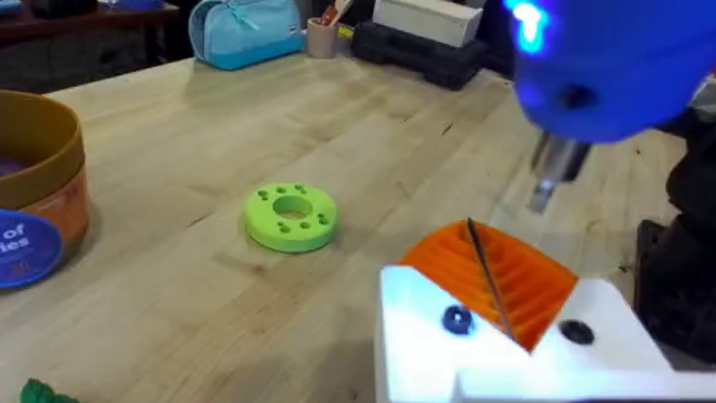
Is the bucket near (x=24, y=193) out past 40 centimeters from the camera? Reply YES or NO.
NO
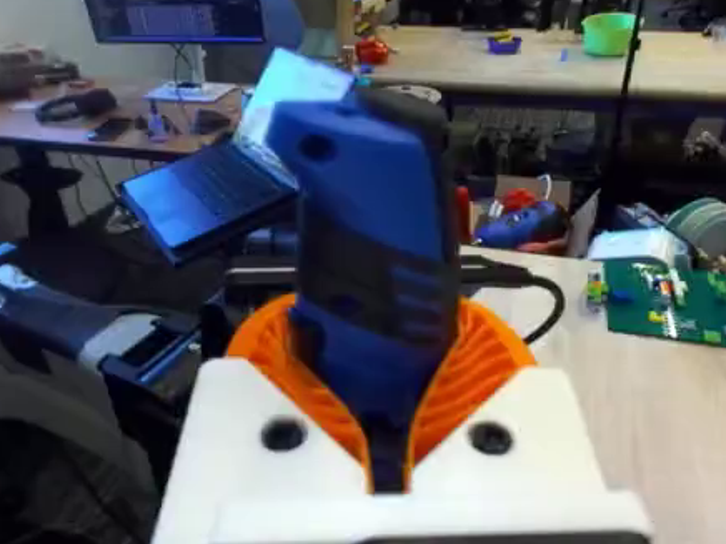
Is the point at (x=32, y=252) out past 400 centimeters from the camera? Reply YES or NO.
NO
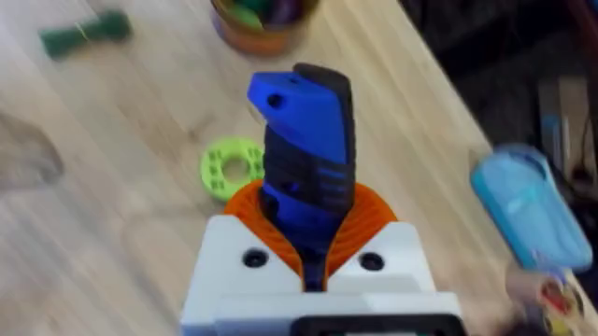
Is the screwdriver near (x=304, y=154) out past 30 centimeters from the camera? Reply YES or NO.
NO
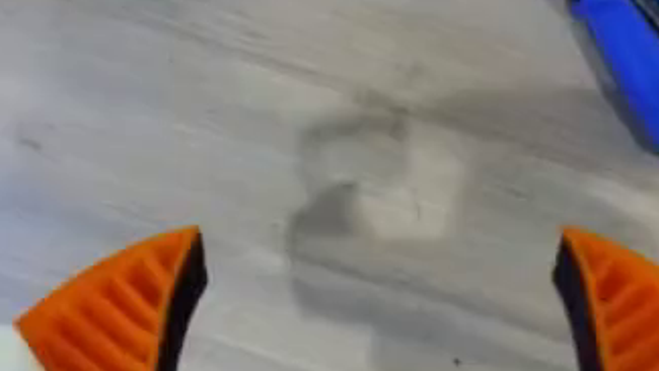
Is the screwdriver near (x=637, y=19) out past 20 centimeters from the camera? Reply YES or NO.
YES
